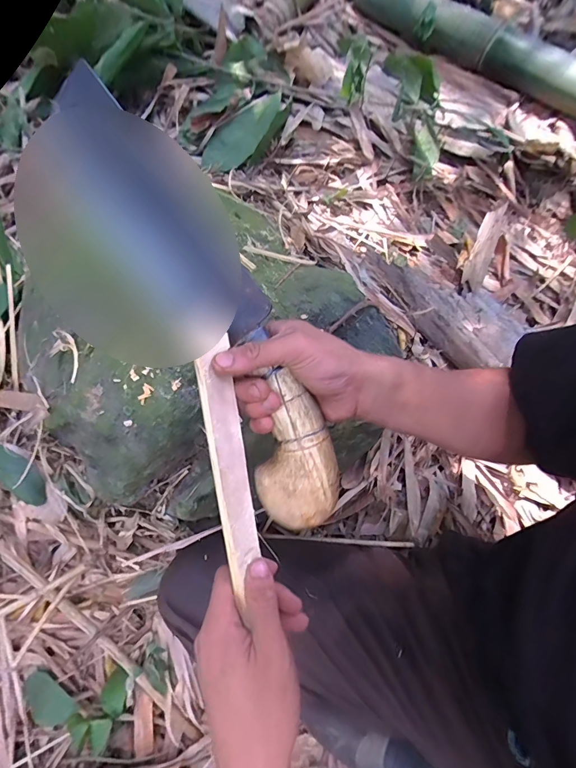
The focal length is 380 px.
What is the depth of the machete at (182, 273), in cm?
29.8
